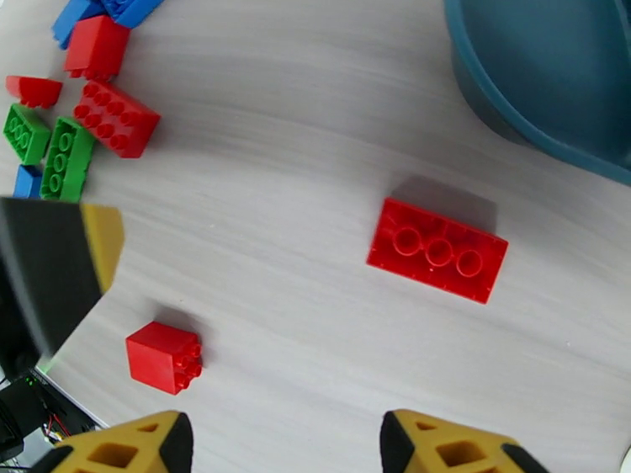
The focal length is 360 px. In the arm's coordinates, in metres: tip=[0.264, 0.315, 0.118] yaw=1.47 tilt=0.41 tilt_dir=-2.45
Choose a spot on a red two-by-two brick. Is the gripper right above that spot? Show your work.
Red two-by-two brick: pixel (164, 357)
Going straight down, the gripper lands at: (354, 309)
Offset right in the image: about -0.105 m
Offset up in the image: about -0.032 m
Image right, in the arm's axes = (cos(yaw), sin(yaw)) = (cos(1.47), sin(1.47)) = (0.101, 0.995)
Image up, in the arm's axes = (-sin(yaw), cos(yaw)) = (-0.995, 0.101)
Move = offset right * image right + offset up * image up = -0.105 * (0.101, 0.995) + (-0.032) * (-0.995, 0.101) = (0.021, -0.108) m
New position = tip + move = (0.264, 0.315) + (0.021, -0.108) = (0.285, 0.207) m
Distance to move = sqrt(0.021^2 + (-0.108)^2) = 0.110 m
Lined up (within 0.02 m)? 0.110 >= 0.02, so no
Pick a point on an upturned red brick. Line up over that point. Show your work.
Upturned red brick: pixel (437, 249)
Going straight down, the gripper lands at: (354, 309)
Offset right in the image: about 0.040 m
Offset up in the image: about 0.038 m
Image right, in the arm's axes = (cos(yaw), sin(yaw)) = (cos(1.47), sin(1.47)) = (0.101, 0.995)
Image up, in the arm's axes = (-sin(yaw), cos(yaw)) = (-0.995, 0.101)
Move = offset right * image right + offset up * image up = 0.040 * (0.101, 0.995) + 0.038 * (-0.995, 0.101) = (-0.034, 0.044) m
New position = tip + move = (0.264, 0.315) + (-0.034, 0.044) = (0.230, 0.359) m
Distance to move = sqrt((-0.034)^2 + 0.044^2) = 0.056 m
Lined up before the move (within 0.02 m)? 0.056 >= 0.02, so no
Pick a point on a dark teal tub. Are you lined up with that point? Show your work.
Dark teal tub: pixel (547, 70)
Going straight down, the gripper lands at: (354, 309)
Offset right in the image: about 0.109 m
Offset up in the image: about 0.135 m
Image right, in the arm's axes = (cos(yaw), sin(yaw)) = (cos(1.47), sin(1.47)) = (0.101, 0.995)
Image up, in the arm's axes = (-sin(yaw), cos(yaw)) = (-0.995, 0.101)
Move = offset right * image right + offset up * image up = 0.109 * (0.101, 0.995) + 0.135 * (-0.995, 0.101) = (-0.123, 0.122) m
New position = tip + move = (0.264, 0.315) + (-0.123, 0.122) = (0.141, 0.437) m
Distance to move = sqrt((-0.123)^2 + 0.122^2) = 0.173 m
Lined up (within 0.02 m)? 0.173 >= 0.02, so no
